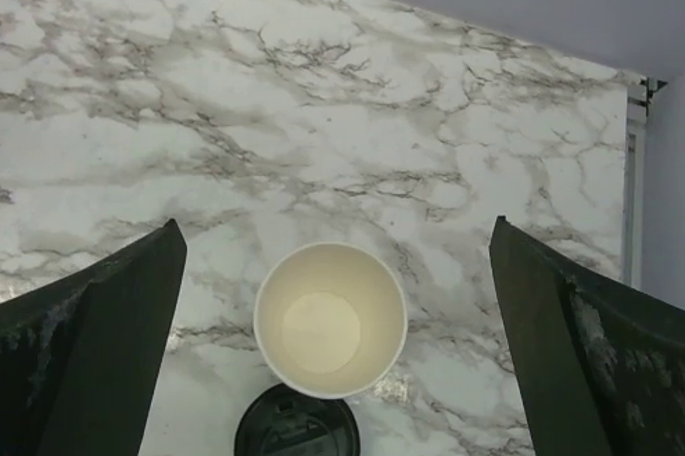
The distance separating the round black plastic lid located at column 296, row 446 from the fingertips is 13 inches.
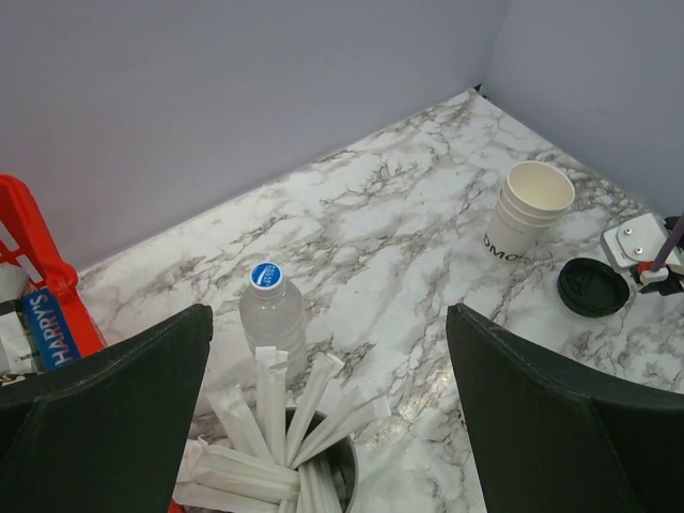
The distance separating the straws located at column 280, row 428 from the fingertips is 9 inches.
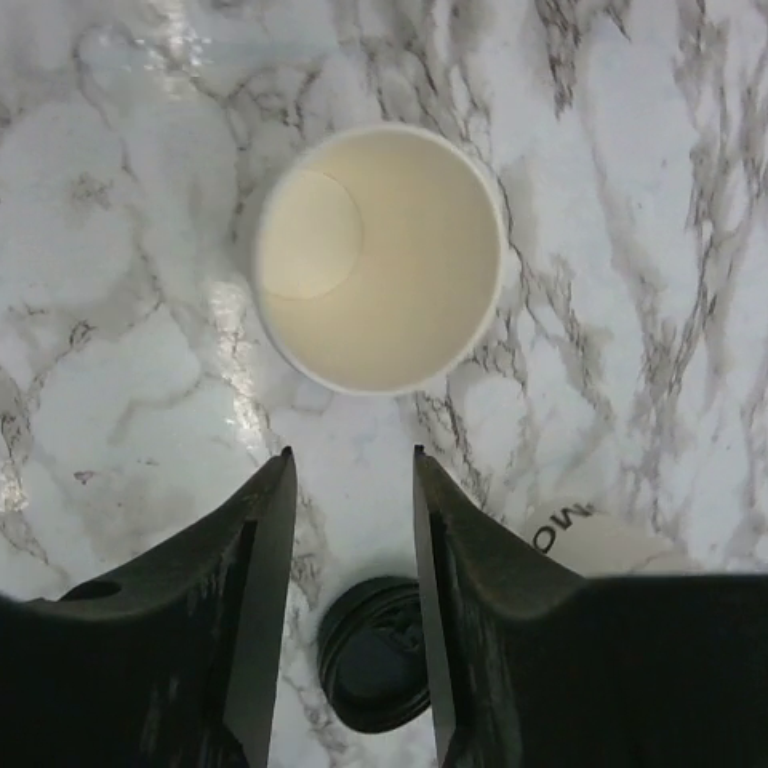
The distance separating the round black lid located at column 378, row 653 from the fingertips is 10 inches.
